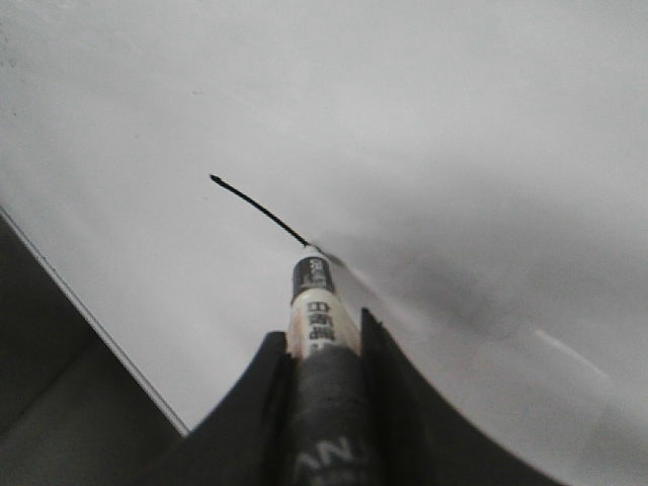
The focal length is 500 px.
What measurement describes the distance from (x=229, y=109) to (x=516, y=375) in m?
0.144

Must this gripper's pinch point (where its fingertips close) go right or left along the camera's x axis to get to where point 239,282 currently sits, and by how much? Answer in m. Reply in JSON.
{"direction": "left", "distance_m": 0.044}

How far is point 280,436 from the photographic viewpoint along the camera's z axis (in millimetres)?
75

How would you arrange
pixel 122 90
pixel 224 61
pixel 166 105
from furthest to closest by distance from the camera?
pixel 122 90, pixel 166 105, pixel 224 61

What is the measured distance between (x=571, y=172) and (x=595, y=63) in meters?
0.025

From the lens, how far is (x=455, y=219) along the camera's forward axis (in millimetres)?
148

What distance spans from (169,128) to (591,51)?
0.621ft

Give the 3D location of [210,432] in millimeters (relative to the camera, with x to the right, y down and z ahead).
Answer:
(-16, 30, 74)

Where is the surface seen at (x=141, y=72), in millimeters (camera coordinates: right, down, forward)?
(-86, -76, 241)

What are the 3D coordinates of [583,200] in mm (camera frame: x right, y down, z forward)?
(63, -7, 121)

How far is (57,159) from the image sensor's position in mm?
354

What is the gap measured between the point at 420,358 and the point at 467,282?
42 mm

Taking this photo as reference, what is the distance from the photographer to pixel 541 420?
15.4cm

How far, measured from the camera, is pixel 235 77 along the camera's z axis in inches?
7.63

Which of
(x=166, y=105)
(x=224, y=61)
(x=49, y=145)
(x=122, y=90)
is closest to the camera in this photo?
(x=224, y=61)

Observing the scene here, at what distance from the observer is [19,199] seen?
46.5cm

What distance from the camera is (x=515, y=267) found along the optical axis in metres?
0.140

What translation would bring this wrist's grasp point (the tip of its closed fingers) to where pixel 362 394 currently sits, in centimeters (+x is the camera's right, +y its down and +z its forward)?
(0.4, -0.4, -3.2)

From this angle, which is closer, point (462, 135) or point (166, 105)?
point (462, 135)

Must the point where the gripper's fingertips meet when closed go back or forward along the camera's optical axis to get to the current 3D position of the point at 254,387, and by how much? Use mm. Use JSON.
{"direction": "back", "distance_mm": 31}

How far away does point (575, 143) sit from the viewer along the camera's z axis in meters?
0.117

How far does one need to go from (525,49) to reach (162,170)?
198mm

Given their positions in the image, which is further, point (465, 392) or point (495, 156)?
point (465, 392)

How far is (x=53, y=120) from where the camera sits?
0.327 metres

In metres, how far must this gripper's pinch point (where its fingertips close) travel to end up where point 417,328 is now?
0.067

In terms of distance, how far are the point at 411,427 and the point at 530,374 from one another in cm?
9.2
